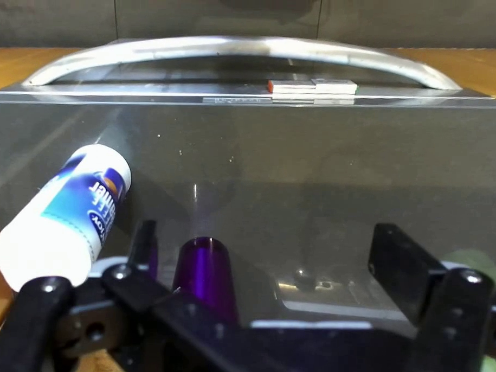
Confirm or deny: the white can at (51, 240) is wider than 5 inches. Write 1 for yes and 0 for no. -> 0
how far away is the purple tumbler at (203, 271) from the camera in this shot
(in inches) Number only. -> 17.8
